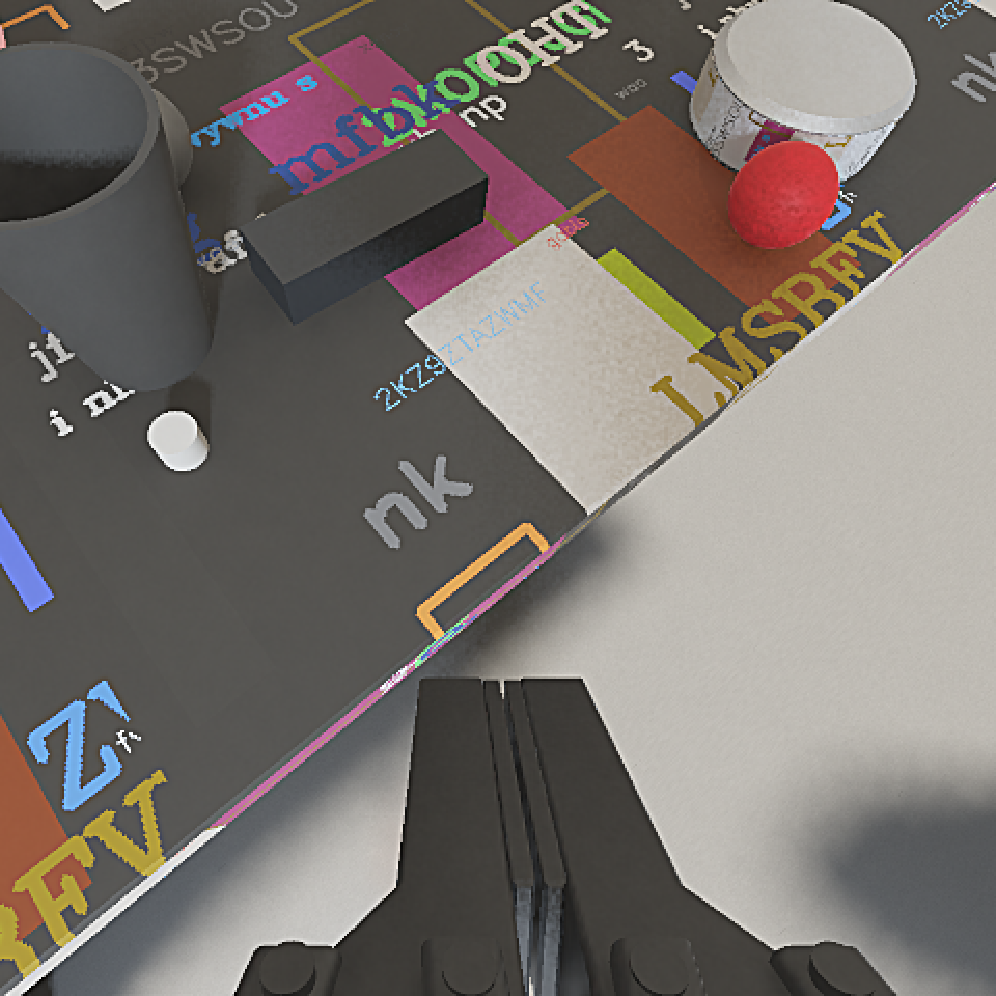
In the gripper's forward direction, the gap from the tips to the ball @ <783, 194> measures 189 mm.
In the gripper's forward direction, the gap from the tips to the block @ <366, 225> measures 187 mm.
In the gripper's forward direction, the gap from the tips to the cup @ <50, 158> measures 150 mm.
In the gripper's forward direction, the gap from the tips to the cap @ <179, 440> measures 136 mm.
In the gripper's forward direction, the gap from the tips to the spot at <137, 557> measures 121 mm.
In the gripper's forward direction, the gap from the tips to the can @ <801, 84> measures 226 mm.
